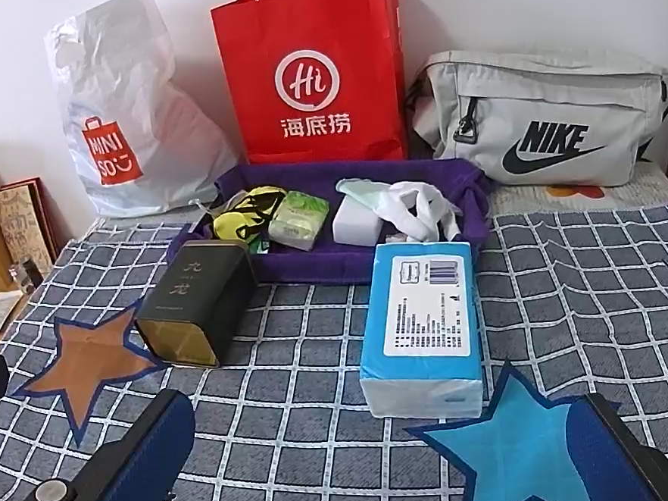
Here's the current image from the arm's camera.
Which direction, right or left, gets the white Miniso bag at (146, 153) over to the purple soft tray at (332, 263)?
right

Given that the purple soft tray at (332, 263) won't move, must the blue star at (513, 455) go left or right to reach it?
left

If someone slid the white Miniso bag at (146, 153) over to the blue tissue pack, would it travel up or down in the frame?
down

